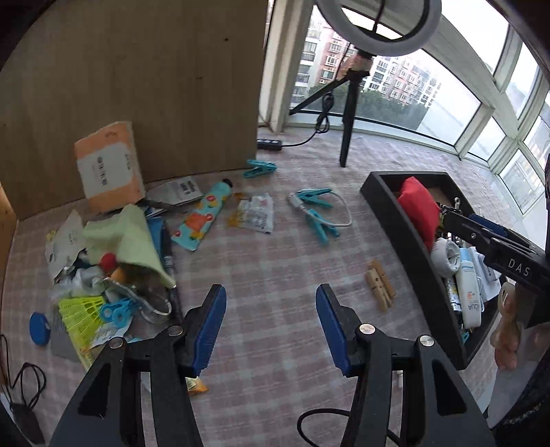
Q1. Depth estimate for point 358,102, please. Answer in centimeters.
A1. Estimated at 45.1 centimeters.

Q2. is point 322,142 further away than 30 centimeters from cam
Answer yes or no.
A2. yes

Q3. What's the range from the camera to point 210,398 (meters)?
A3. That's 0.166 meters.

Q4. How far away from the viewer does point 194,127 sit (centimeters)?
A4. The depth is 27.4 centimeters.

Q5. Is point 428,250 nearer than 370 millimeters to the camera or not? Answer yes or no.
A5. yes

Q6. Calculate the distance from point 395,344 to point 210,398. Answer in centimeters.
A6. It's about 20.0 centimeters.

